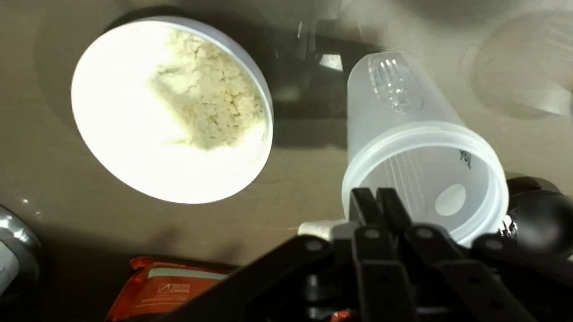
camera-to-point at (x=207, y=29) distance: 32.4 centimetres
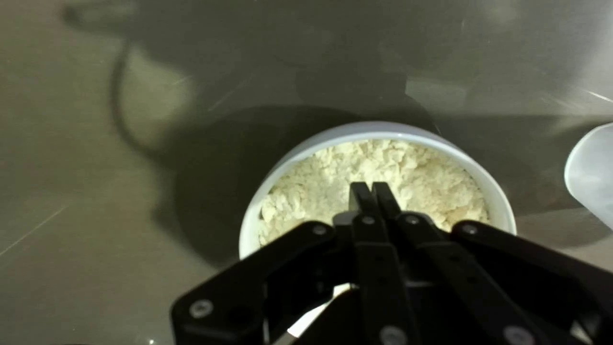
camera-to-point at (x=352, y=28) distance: 22.1 centimetres
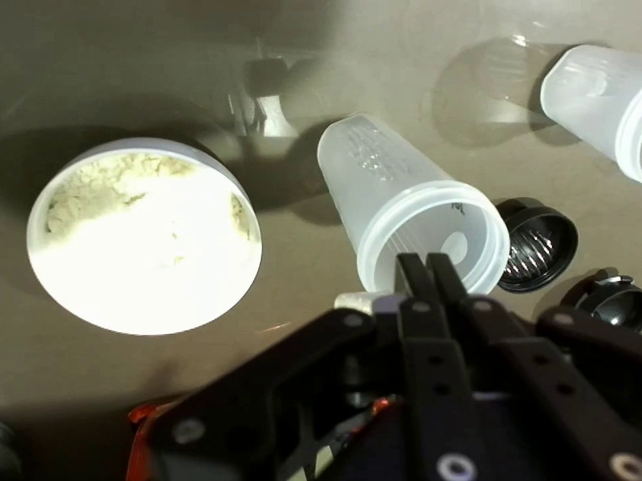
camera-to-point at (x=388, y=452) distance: 8.2 centimetres
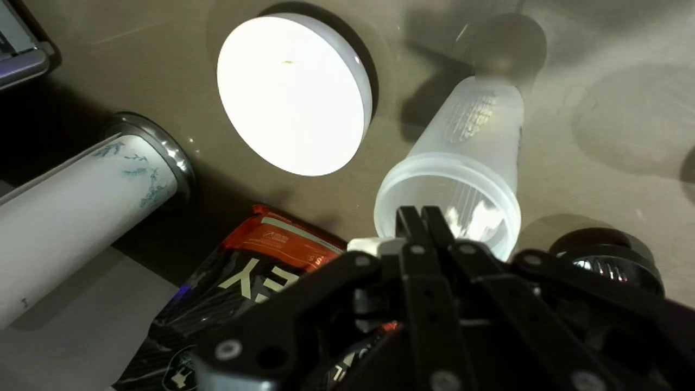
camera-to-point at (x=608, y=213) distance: 39.3 centimetres
